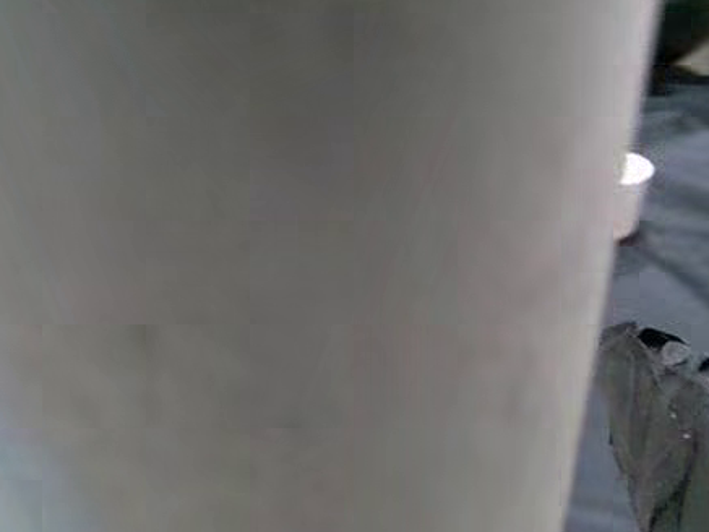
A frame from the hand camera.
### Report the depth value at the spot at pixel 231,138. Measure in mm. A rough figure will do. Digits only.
43

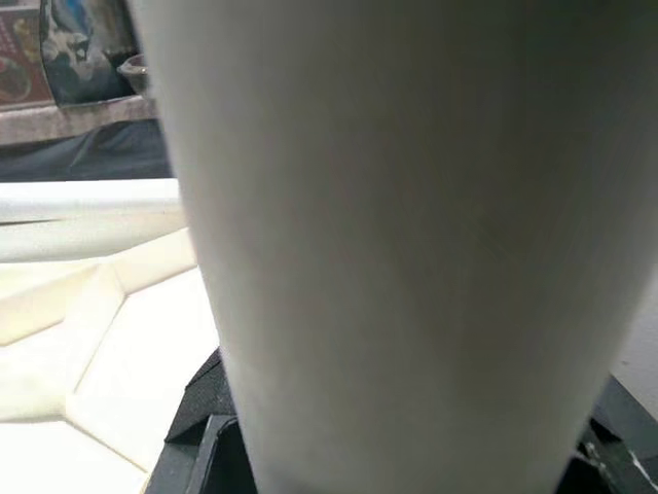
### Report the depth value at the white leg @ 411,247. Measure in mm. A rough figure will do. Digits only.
42

